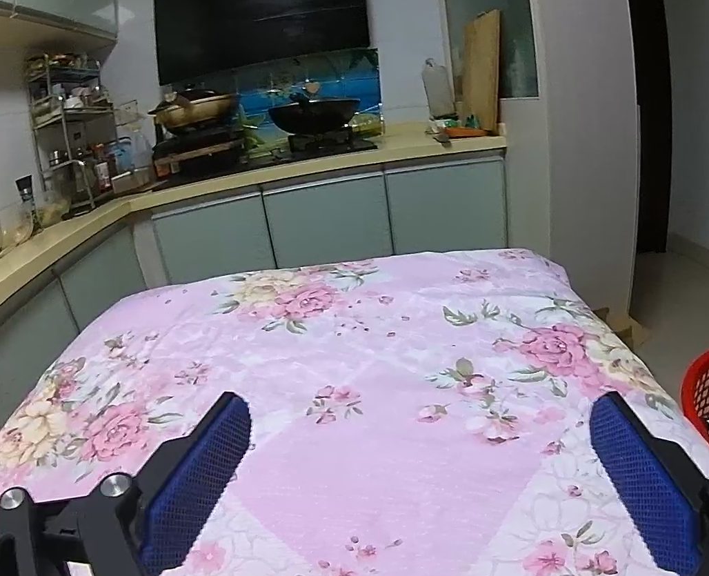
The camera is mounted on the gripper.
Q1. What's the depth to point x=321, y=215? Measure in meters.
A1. 1.236 meters

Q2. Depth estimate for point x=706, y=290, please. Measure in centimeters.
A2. 153.2 centimeters

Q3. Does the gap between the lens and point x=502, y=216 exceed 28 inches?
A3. Yes

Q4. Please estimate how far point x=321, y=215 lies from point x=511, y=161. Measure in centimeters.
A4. 59.4 centimeters

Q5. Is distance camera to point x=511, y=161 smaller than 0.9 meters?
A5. No

